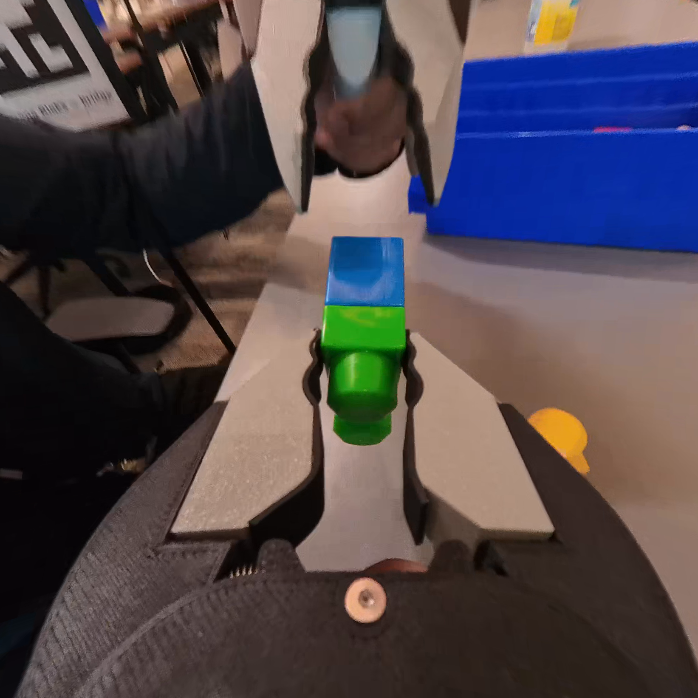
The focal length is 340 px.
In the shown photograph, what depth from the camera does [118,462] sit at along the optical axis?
0.38 m

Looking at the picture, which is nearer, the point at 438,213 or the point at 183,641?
the point at 183,641

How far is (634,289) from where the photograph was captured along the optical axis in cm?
28.1

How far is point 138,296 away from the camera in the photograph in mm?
1607

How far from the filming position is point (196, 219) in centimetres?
34.6

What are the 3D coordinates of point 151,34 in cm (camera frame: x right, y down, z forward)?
(-95.0, -152.3, 179.6)

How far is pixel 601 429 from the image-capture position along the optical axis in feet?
0.70

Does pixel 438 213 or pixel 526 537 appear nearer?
pixel 526 537

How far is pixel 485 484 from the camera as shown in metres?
0.07

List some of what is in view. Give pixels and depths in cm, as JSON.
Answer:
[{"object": "green block", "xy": [360, 333], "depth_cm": 12.5}, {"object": "grey table", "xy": [575, 354], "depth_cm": 25.2}, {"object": "blue block", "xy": [365, 271], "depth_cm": 14.0}]

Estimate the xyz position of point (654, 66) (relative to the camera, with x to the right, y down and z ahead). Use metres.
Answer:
(0.320, -0.293, 0.356)

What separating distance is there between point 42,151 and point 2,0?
50.4cm

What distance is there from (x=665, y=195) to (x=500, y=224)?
0.12 metres

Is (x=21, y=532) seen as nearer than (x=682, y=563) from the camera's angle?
No

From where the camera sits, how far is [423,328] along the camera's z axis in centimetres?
29.6

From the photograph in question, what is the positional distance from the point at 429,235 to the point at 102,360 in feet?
1.49

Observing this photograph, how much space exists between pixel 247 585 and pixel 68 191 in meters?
0.41

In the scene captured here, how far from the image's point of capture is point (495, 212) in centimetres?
33.0
